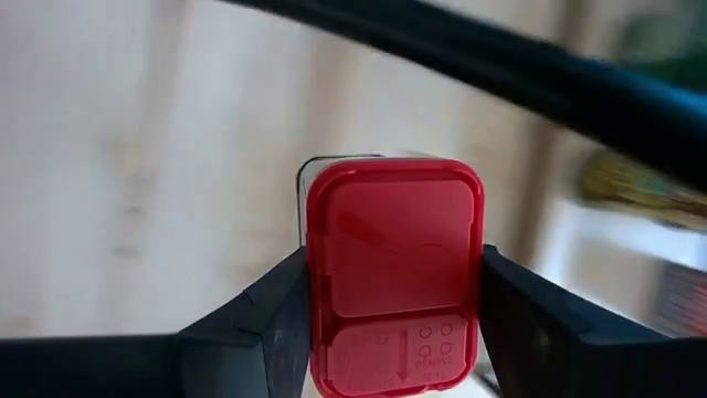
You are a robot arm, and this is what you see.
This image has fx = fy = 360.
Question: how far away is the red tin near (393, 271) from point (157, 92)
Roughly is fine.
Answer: 0.21 metres or so.

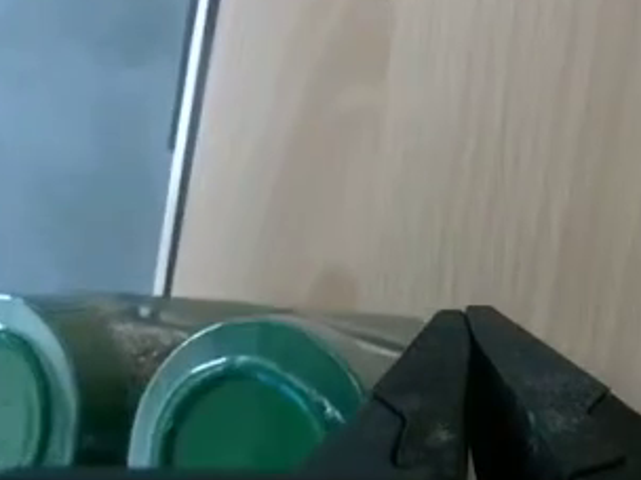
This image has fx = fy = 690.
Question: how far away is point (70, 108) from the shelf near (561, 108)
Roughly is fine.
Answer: 1.52 metres or so.

